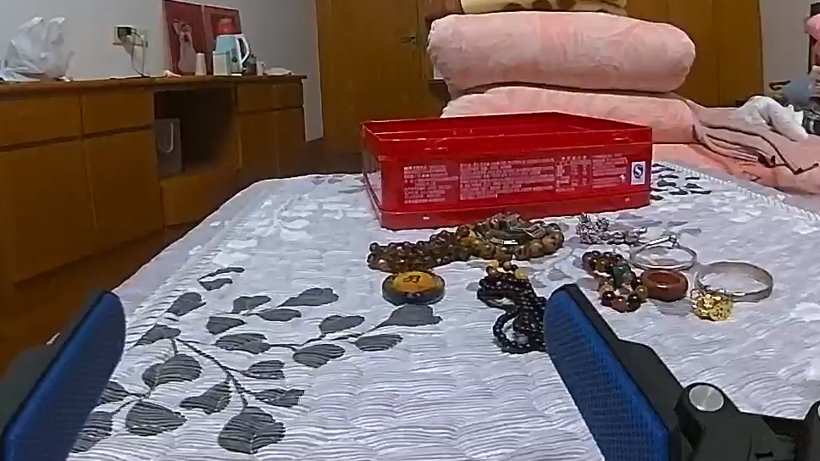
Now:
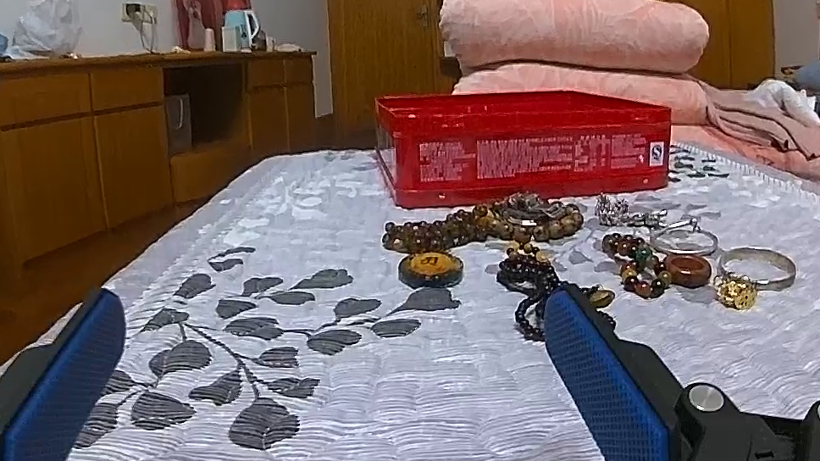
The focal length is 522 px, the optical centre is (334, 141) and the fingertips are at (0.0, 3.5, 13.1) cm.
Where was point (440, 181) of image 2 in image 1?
[424, 203]
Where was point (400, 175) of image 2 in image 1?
[385, 198]
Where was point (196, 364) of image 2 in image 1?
[187, 376]
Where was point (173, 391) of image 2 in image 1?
[165, 400]
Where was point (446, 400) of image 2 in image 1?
[424, 408]
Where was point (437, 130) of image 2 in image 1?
[421, 152]
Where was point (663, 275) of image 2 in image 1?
[640, 290]
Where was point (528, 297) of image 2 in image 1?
[506, 313]
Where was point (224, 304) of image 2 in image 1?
[213, 321]
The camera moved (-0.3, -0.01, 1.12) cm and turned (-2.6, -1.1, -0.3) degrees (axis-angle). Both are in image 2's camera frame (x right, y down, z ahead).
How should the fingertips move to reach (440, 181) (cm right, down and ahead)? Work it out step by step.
In image 1: (424, 203)
Lens distortion: small
With the camera's turn undone = (424, 203) rotated by (2.6, 1.1, 0.3) degrees = (434, 180)
Shift in x = 434 - 440 = -6 px, too small to triangulate
Estimated depth ~ 37.9 cm
Right of the camera ~ 7.9 cm
Down from the camera ~ 3.0 cm
Offset = (right, down, depth) - fingertips = (7.9, 3.0, 37.9) - (0.0, 3.5, 13.1) = (7.9, -0.5, 24.8) cm
Between the fingers? no
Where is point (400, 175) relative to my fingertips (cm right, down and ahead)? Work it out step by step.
In image 1: (385, 198)
Lens distortion: small
With the camera's turn undone = (385, 198) rotated by (2.6, 1.1, 0.3) degrees = (395, 175)
Shift in x = 395 - 400 = -5 px, too small to triangulate
Estimated depth ~ 38.5 cm
Right of the camera = (x - centre x) * depth / focal length = (400 - 334) * 38.5 / 522 = 4.9 cm
Down from the camera = (y - centre y) * depth / focal length = (175 - 141) * 38.5 / 522 = 2.5 cm
Offset = (right, down, depth) - fingertips = (4.9, 2.5, 38.5) - (0.0, 3.5, 13.1) = (4.9, -1.0, 25.4) cm
Between the fingers? no
